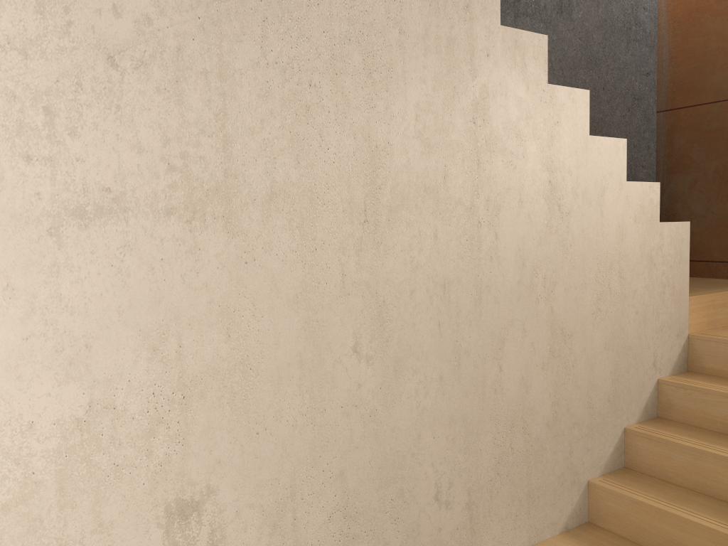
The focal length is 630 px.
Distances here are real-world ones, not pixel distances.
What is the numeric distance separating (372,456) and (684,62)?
3.38 metres

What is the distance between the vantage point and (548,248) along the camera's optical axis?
8.06 feet

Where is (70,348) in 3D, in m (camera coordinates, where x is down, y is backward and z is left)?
(0.18, -1.53, 0.71)

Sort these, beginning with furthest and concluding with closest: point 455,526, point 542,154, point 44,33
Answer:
point 542,154, point 455,526, point 44,33

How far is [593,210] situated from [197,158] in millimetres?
1662

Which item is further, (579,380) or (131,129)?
(579,380)

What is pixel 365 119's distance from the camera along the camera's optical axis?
1962 millimetres

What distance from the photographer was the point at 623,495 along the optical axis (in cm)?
253

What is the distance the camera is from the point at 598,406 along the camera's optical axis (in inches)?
105

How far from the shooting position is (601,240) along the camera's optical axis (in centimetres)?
263

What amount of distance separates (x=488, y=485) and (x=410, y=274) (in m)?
0.88

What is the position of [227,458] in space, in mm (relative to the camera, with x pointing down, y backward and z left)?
(519, -1767, 384)

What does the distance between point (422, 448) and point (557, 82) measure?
7.91ft

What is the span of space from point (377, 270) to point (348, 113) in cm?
50

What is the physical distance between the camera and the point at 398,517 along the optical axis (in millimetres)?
2114

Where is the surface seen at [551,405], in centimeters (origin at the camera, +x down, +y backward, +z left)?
(53, -251, -75)

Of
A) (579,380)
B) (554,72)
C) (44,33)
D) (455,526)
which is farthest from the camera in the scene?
(554,72)

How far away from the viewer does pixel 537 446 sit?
97.6 inches

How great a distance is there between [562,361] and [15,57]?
2115 millimetres

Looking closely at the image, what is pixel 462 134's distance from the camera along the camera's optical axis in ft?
7.17

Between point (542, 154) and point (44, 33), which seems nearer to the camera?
point (44, 33)

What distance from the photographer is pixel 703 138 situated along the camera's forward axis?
391 centimetres
